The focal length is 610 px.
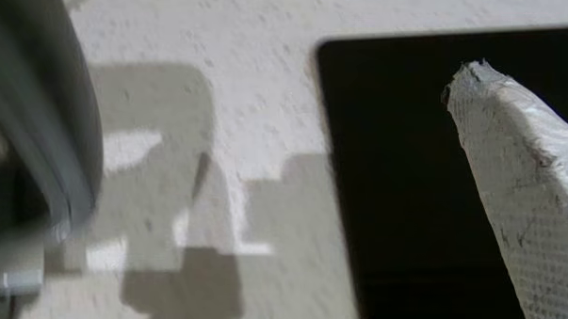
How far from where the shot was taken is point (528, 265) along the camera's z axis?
10.2 centimetres

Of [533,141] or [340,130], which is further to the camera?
[340,130]

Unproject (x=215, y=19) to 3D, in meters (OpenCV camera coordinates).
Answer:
(-0.037, -0.074, 0.321)

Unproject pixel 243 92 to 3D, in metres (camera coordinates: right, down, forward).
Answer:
(-0.021, -0.033, 0.303)

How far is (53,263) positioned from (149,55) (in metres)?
0.12

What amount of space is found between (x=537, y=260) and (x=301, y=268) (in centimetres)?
17.5

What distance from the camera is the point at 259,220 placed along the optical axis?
0.28 meters

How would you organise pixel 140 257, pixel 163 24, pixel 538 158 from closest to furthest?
pixel 538 158 → pixel 140 257 → pixel 163 24

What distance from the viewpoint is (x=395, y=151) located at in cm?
29.7

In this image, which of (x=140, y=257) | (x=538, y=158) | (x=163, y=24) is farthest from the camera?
(x=163, y=24)

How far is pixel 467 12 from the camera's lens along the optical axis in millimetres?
341

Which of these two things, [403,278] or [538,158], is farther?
[403,278]

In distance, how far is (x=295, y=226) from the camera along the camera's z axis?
0.28 metres

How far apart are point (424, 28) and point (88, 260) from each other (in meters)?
0.21

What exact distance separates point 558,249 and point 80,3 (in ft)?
0.93

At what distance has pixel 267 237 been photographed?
27.3 cm

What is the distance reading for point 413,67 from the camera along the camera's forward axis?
32.0 centimetres

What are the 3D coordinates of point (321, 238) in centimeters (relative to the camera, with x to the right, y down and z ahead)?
(1.5, 3.4, 27.6)

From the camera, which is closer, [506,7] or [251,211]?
[251,211]

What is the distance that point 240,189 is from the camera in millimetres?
281

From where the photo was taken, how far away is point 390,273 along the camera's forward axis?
0.892ft

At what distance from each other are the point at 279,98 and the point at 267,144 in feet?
0.09

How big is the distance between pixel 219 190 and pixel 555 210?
0.20m
